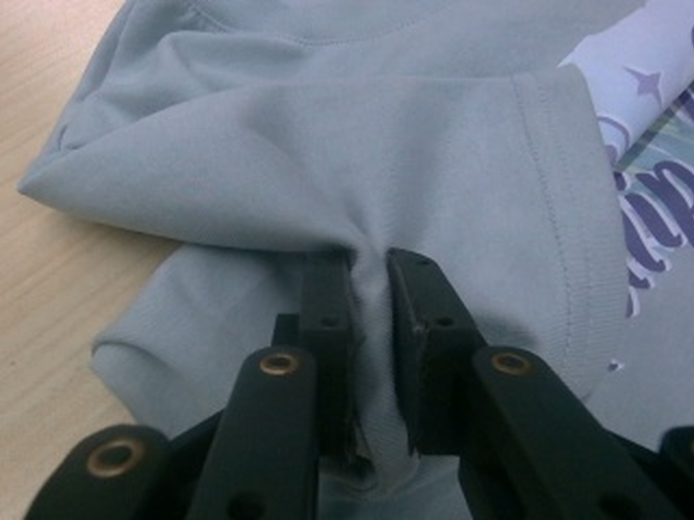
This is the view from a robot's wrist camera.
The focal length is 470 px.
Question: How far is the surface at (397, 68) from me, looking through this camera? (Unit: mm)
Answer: Its depth is about 146 mm.

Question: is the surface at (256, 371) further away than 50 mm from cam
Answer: yes

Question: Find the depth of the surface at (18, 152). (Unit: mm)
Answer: I'd estimate 146 mm.

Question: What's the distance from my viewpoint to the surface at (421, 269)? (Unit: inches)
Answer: About 3.6 in.

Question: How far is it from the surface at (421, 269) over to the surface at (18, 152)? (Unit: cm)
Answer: 13.8 cm or so.

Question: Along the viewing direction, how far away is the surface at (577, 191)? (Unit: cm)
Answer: Estimated at 10.3 cm.

